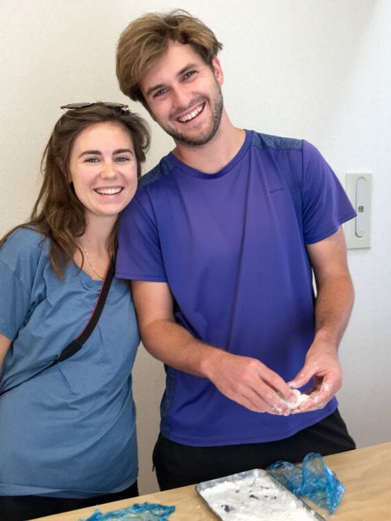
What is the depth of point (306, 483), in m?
1.127
